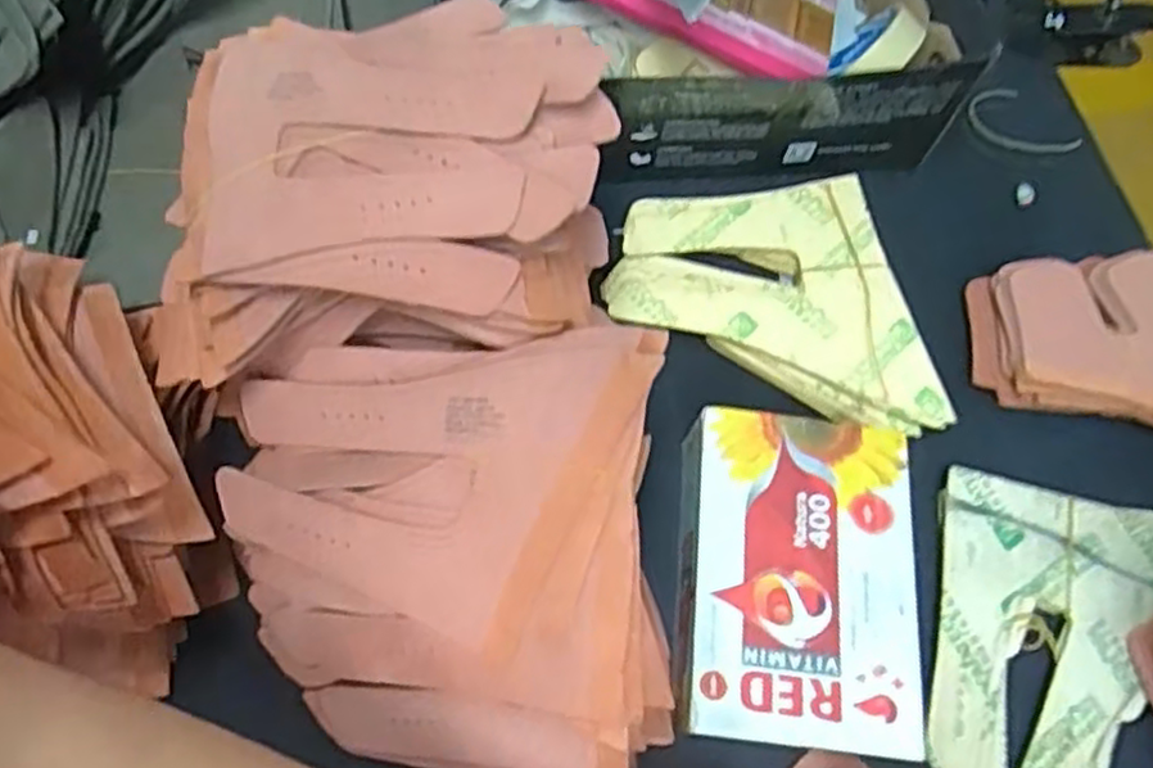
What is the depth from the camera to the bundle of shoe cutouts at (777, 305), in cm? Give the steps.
Edges: (614, 264), (955, 420)
Real span across the view ≈ 23.1 cm
Span in pixels = √((955 − 614)² + (420 − 264)²) = 375 px
Focal length ≈ 880 px
Depth = focal length × real span / span in pixels = 880 × 23.1 / 375 = 54.2 cm
